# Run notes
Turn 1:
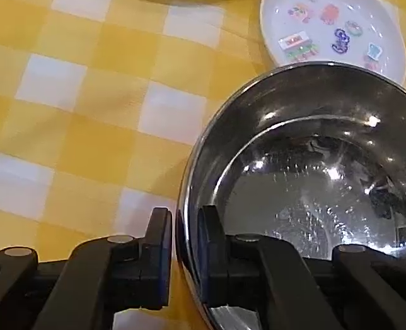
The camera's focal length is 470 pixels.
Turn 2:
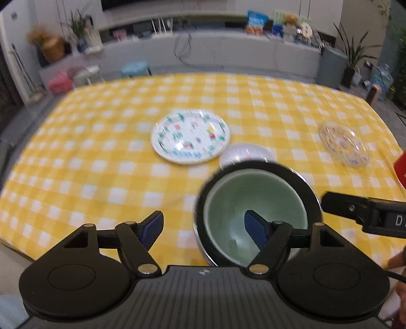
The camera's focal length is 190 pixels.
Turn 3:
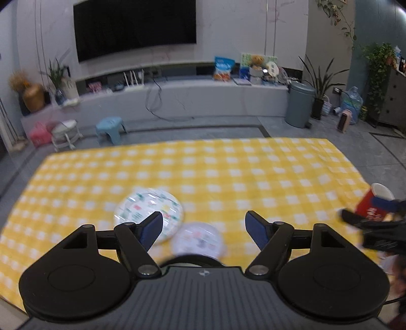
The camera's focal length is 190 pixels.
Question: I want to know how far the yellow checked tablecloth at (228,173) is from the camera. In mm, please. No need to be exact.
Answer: Close to 520 millimetres.

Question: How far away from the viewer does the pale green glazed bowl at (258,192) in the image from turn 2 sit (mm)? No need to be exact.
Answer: Its depth is about 200 millimetres.

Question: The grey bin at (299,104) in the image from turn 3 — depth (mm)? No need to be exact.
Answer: Approximately 1543 millimetres.

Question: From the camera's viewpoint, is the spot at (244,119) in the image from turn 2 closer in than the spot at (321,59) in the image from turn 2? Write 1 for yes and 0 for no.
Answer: 1

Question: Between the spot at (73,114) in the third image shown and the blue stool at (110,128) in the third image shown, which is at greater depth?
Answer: The spot at (73,114) in the third image shown, by depth.

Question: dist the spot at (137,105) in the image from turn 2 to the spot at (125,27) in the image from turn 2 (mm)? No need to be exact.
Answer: Roughly 1805 millimetres.

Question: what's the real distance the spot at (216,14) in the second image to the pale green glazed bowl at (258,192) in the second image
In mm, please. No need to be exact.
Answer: Somewhere around 1909 millimetres.

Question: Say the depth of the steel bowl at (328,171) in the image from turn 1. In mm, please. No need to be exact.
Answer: 203 millimetres from the camera.

